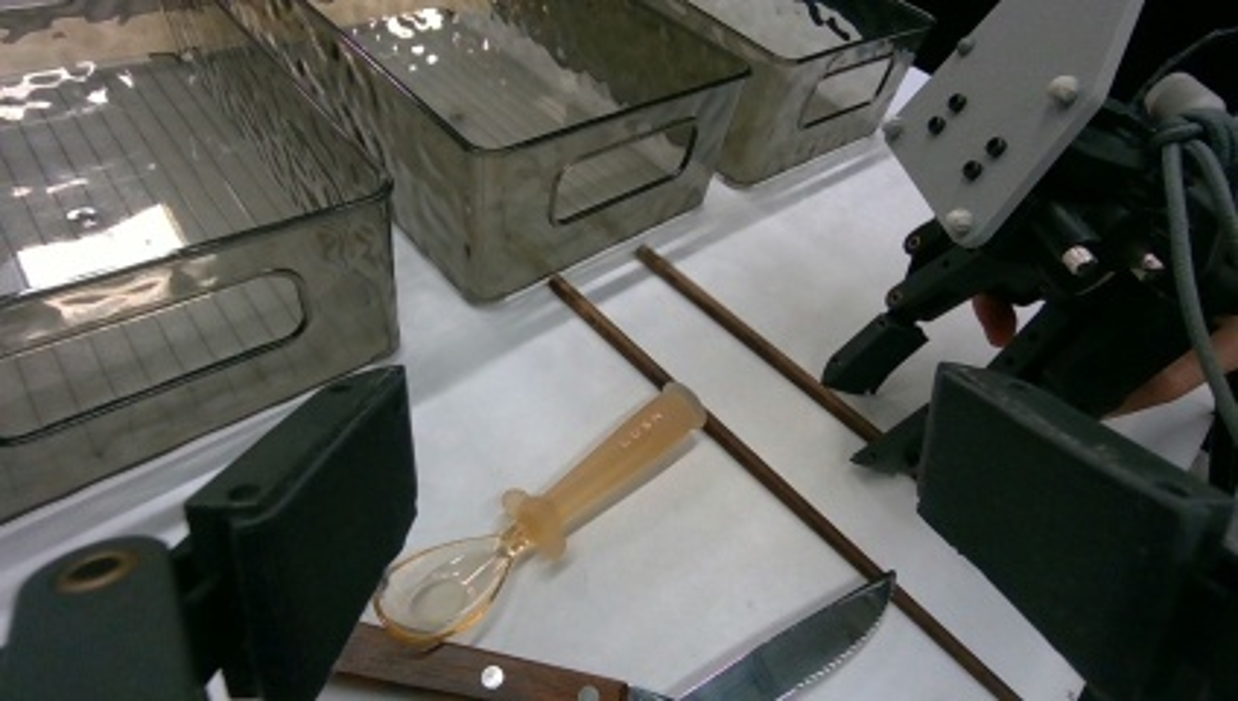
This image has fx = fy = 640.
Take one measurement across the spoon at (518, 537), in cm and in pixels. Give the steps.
Real size: about 12.6 cm
Opposite edges: (387, 624), (705, 416)
Size in the image = sqrt((705 - 387)^2 + (624 - 416)^2) = 380 px
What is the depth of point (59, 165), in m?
0.28
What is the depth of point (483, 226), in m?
0.23
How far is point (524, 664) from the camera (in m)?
0.18
